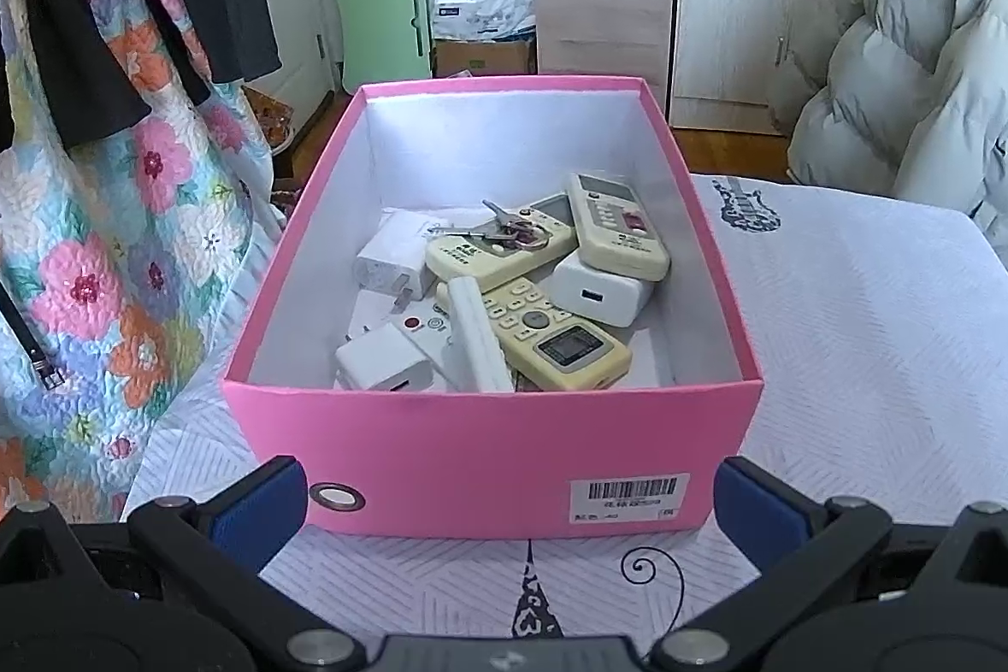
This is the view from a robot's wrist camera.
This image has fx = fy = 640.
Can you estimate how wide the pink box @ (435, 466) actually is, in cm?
20.6 centimeters
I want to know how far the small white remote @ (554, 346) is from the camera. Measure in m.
0.356 meters
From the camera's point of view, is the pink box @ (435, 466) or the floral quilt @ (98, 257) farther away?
the floral quilt
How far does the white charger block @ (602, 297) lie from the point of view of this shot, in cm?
36.7 centimeters
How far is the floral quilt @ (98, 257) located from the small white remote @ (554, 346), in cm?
73.9 centimeters
